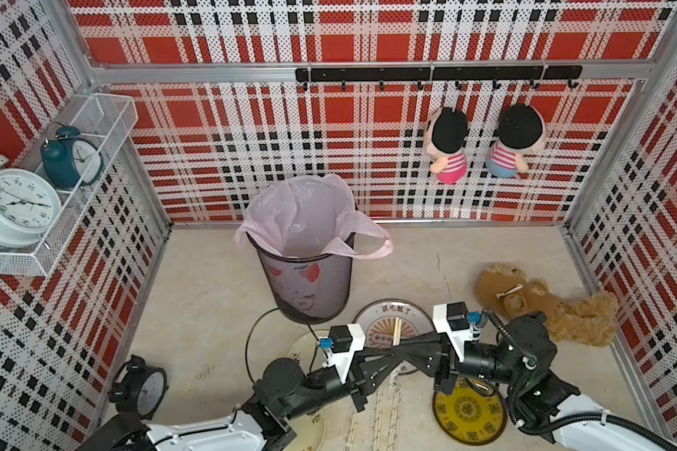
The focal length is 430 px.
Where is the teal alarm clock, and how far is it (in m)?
(70, 161), 0.725 m
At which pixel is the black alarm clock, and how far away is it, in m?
(138, 388), 0.825 m
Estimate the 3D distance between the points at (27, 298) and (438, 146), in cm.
85.3
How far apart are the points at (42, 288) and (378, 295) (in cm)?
69.6
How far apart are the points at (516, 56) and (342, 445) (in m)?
0.88
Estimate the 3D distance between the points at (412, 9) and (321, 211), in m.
0.44
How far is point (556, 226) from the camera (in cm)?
124.7
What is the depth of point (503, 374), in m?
0.65
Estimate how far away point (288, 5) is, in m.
0.83
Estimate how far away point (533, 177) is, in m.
1.18
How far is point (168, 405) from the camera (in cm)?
90.7
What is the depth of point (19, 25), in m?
0.74
